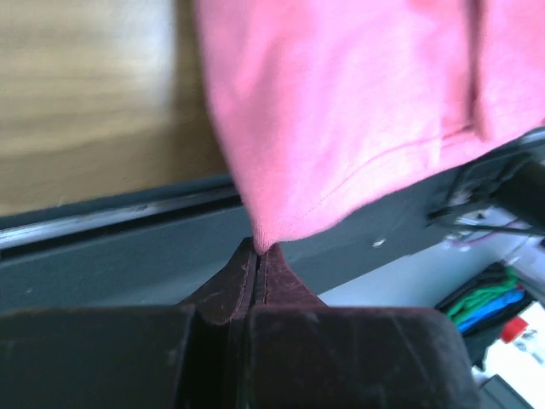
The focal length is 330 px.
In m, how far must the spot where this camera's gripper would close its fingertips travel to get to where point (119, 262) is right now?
0.071

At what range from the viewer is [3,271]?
13.3 centimetres

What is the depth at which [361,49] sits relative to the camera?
5.77 inches

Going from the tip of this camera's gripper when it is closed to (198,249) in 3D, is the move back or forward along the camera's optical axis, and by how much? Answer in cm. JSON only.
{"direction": "forward", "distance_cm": 3.6}

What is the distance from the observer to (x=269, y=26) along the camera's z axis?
120 millimetres

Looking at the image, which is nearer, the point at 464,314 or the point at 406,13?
the point at 406,13

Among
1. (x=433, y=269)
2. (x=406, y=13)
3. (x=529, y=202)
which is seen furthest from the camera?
(x=433, y=269)

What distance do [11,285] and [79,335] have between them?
141 millimetres

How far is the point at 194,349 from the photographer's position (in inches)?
1.63

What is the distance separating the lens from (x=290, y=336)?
33 millimetres

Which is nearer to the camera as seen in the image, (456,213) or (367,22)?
(367,22)

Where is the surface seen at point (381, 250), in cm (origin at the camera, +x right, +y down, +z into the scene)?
(10.2, 3.9, 31.8)

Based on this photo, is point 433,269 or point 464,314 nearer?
point 433,269

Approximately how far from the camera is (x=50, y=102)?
4.30 inches

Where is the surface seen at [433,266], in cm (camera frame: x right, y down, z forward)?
(20.7, 7.5, 43.5)

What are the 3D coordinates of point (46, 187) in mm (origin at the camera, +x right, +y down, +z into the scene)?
(-86, -8, 124)

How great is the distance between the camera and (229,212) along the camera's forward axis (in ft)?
0.596

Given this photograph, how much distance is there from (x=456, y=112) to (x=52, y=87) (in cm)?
21.4

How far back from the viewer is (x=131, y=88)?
120mm

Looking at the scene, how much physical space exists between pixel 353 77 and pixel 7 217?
0.151 metres

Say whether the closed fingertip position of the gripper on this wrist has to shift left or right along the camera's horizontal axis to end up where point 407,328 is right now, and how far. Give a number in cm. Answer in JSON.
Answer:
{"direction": "right", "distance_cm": 1.9}

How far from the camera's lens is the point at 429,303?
541 mm

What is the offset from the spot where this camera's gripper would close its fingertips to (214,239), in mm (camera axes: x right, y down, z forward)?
(-28, 1, 38)

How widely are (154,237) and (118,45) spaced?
8.8cm

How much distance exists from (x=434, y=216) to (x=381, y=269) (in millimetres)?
75

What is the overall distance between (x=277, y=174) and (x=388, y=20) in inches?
3.70

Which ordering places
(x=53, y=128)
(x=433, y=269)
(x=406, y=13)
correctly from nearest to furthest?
(x=53, y=128), (x=406, y=13), (x=433, y=269)
